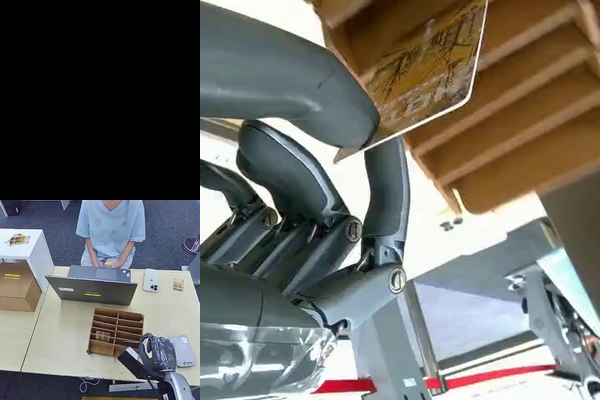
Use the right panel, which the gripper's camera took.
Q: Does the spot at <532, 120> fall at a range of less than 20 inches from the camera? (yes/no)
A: Yes
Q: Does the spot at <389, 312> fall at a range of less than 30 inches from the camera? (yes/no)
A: No
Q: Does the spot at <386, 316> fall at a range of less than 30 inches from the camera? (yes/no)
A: No
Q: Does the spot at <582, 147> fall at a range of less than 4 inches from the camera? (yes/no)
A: No
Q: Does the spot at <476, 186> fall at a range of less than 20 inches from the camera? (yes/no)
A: Yes
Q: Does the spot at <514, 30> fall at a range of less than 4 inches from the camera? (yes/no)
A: No
